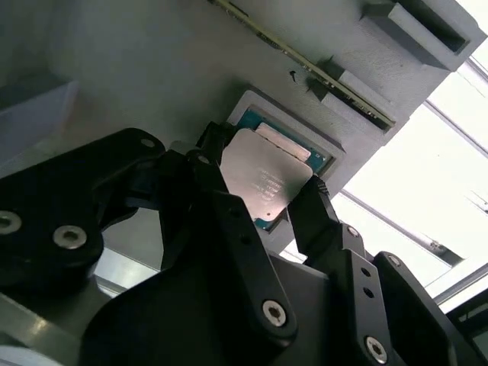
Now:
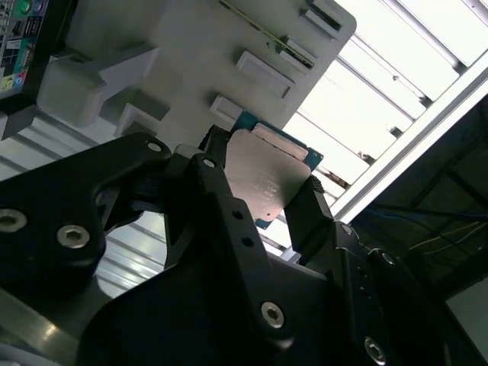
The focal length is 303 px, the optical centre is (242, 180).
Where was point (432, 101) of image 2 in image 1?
out of view
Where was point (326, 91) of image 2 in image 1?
[396, 159]
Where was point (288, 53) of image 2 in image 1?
[340, 98]
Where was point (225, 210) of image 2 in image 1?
on the gripper
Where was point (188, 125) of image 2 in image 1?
[146, 214]
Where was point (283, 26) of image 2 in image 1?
[326, 43]
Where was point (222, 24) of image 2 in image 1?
[200, 37]
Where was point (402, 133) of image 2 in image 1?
out of view
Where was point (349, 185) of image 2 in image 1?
hidden
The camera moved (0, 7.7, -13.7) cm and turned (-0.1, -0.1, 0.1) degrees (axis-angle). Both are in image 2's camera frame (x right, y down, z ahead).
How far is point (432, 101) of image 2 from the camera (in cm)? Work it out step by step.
In image 1: out of view, so can't triangulate
Depth ≈ 30.4 cm
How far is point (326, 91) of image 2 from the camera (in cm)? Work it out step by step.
In image 1: (396, 159)
Lens distortion: small
Without the rotation = (396, 159) rotated by (0.1, 0.1, -0.1) degrees = (397, 158)
Shift in x = 397 - 326 = 71 px
Pixels from centre = 397 - 242 = 155 px
Depth = (focal length * move right - pixels from centre * move ahead) / shift = (303 * 0 - 155 * (-13.7)) / 71 = (0 - (-2123.5)) / 71 = 2123.5 / 71 = 29.9 cm
